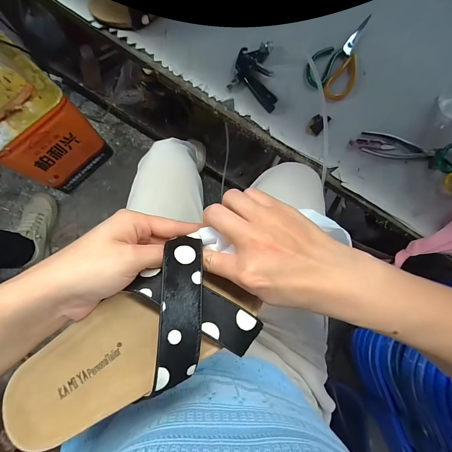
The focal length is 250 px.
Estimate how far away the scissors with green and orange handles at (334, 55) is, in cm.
52.4
